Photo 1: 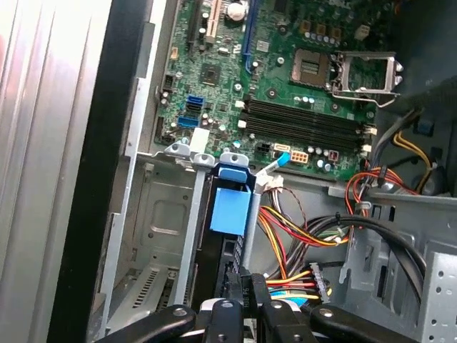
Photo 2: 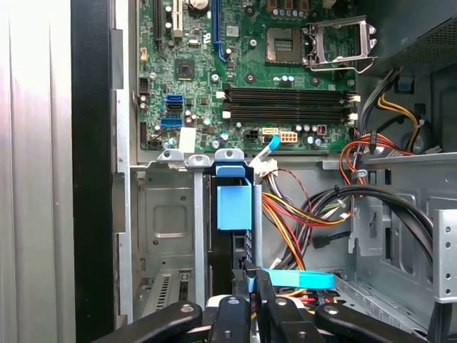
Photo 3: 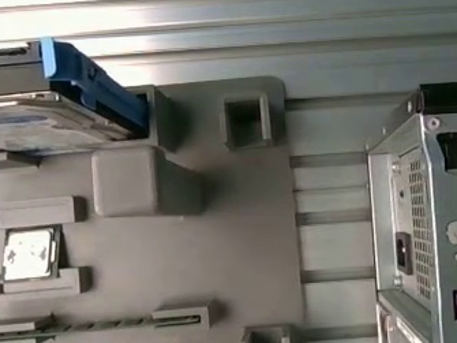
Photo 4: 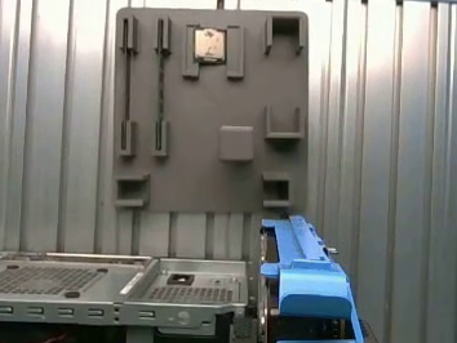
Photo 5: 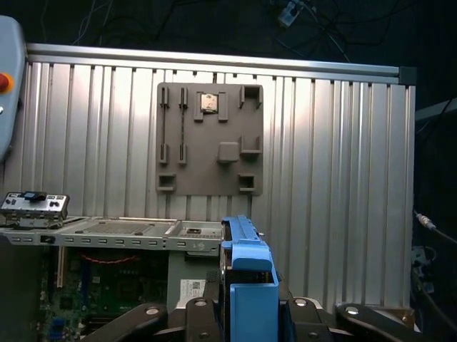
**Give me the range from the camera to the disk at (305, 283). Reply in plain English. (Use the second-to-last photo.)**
Maybe 4.8 inches.

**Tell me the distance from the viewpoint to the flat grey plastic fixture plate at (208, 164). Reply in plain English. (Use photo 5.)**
The flat grey plastic fixture plate at (208, 164) sits about 21.5 inches away.

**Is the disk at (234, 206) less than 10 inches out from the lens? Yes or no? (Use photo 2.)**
Yes

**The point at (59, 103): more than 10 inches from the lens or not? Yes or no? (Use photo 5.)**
Yes

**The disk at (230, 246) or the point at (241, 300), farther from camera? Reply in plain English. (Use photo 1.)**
The disk at (230, 246) is more distant.

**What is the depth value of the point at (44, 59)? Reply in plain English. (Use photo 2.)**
I'd estimate 11.8 inches.

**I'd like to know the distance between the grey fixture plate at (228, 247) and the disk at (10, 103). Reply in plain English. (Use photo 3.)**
Roughly 6.8 inches in a straight line.

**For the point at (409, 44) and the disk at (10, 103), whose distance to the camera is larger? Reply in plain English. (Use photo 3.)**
The point at (409, 44), it's more distant.

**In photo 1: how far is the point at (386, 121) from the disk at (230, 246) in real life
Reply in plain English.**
Estimated: 10.7 inches.

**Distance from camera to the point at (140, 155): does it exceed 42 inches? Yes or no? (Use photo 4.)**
No

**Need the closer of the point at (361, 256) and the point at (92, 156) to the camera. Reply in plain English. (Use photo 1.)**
It's the point at (92, 156).

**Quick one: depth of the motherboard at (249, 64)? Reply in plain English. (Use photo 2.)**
The depth is 12.2 inches.

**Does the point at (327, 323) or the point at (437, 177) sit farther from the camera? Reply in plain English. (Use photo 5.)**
Looks like the point at (437, 177).

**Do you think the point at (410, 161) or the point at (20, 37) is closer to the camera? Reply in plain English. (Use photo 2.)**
The point at (410, 161) is closer.

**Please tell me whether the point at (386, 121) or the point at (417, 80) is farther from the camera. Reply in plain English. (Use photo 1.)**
Farther: the point at (386, 121)

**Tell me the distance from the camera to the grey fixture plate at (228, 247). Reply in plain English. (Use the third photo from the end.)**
About 14.5 inches.

